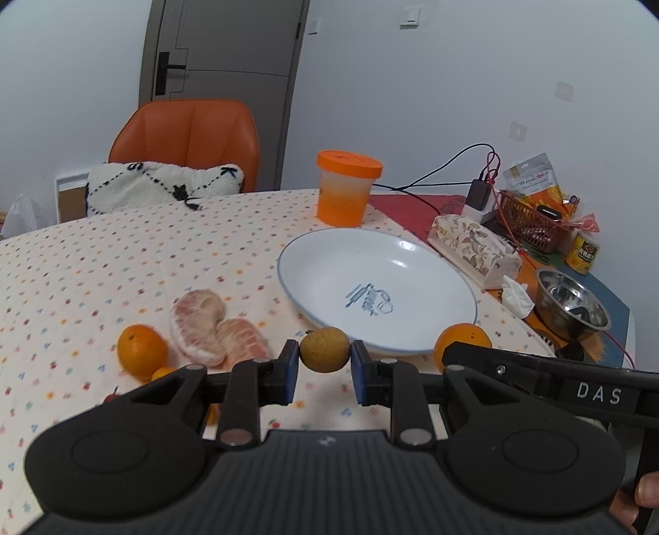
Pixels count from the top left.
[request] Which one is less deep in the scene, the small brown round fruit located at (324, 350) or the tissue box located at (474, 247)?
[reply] That would be the small brown round fruit.
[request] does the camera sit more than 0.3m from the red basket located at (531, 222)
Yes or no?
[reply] Yes.
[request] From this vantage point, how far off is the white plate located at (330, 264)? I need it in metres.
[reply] Maybe 0.358m.
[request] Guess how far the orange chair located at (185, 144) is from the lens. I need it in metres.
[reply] Around 0.826m.
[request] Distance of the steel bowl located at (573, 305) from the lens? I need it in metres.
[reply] Looks like 0.367m.
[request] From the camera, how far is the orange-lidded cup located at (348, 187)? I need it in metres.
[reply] Estimated at 0.450m.
